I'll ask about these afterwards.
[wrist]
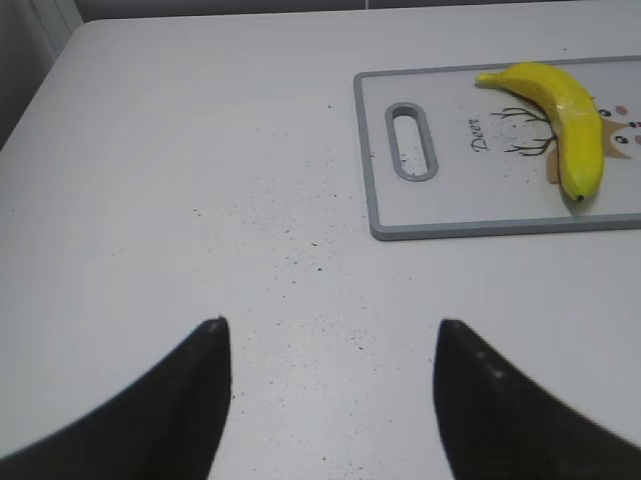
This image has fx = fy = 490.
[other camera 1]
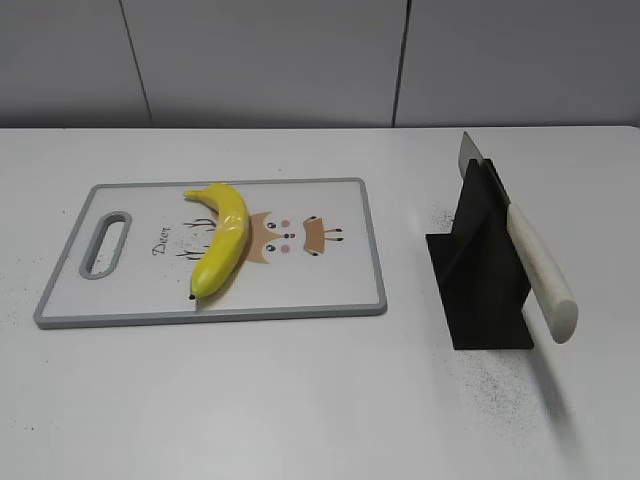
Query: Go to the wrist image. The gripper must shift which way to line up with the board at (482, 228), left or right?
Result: Relative to the end effector, the board at (482, 228) falls on the right.
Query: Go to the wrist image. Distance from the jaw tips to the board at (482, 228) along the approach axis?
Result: Ignoring sideways offset, the board at (482, 228) is ahead of the fingertips along the gripper's pointing direction by 27.5 cm.
